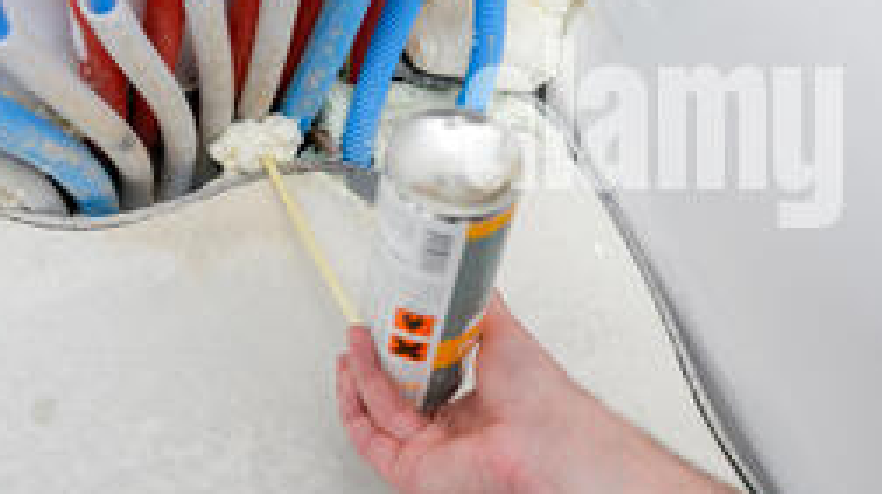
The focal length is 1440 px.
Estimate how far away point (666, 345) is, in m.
1.134
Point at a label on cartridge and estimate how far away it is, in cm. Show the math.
Pixel: (428, 292)
Edges: (425, 411), (432, 215)
Size in pixels = √((432 − 425)² + (411 − 215)²) = 196 px
True size ≈ 10.7 cm
Depth = focal length × true size / size in pixels = 1440 × 10.7 / 196 = 78.6 cm
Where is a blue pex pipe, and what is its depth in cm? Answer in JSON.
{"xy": [400, 22], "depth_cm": 108.6}
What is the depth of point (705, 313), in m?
1.145
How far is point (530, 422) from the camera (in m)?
0.854
